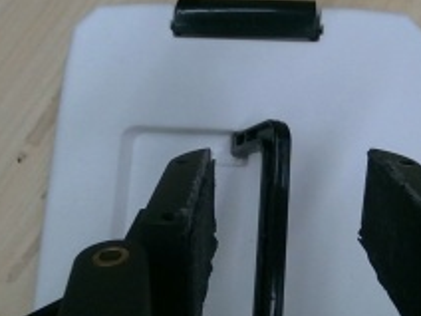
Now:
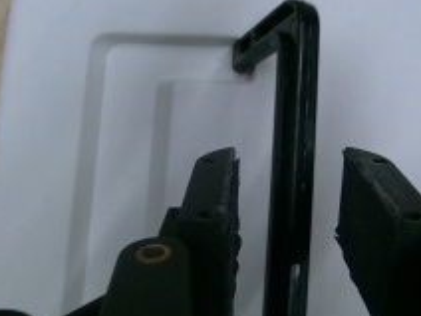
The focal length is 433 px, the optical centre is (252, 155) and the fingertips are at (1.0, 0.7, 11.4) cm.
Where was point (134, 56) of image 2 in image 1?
[155, 143]
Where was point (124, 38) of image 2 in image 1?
[148, 129]
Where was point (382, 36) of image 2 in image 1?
[346, 128]
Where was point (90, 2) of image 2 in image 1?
[122, 101]
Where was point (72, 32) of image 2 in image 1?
[108, 122]
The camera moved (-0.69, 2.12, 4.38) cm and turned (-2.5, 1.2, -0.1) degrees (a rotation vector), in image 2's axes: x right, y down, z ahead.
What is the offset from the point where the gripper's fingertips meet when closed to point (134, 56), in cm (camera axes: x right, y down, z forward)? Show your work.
In image 1: (155, 143)
Lens distortion: small
Corrected for the turn = (155, 143) rotated by (2.5, -1.2, 0.1) degrees = (145, 124)
Disparity in y = 124 - 56 = 68 px
Pixels from centre = 124 - 155 = -31 px
Depth = (focal length · move down - pixels from centre · move ahead) / disparity = (433 · 2.12 - (-31) · 4.38) / 68 = (917.96 - (-135.78)) / 68 = 1053.74 / 68 = 15.5 cm
Right of the camera = (x - centre x) · depth / focal length = (134 - 252) · 15.5 / 433 = -4.2 cm
Down from the camera = (y - centre y) · depth / focal length = (56 - 155) · 15.5 / 433 = -3.5 cm
Offset = (right, down, depth) - fingertips = (-4.2, -3.5, 15.5) - (1.0, 0.7, 11.4) = (-5.2, -4.2, 4.1) cm
Would the fingertips close on that exact spot? no
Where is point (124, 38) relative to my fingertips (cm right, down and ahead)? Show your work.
In image 1: (148, 129)
Lens distortion: small
Corrected for the turn = (148, 129) rotated by (2.5, -1.2, 0.1) degrees = (138, 110)
Disparity in y = 110 - 38 = 72 px
Pixels from centre = 110 - 155 = -45 px
Depth = (focal length · move down - pixels from centre · move ahead) / disparity = (433 · 2.12 - (-45) · 4.38) / 72 = (917.96 - (-197.1)) / 72 = 1115.06 / 72 = 15.5 cm
Right of the camera = (x - centre x) · depth / focal length = (124 - 252) · 15.5 / 433 = -4.6 cm
Down from the camera = (y - centre y) · depth / focal length = (38 - 155) · 15.5 / 433 = -4.2 cm
Offset = (right, down, depth) - fingertips = (-4.6, -4.2, 15.5) - (1.0, 0.7, 11.4) = (-5.6, -4.9, 4.1) cm
Would the fingertips close on that exact spot? no
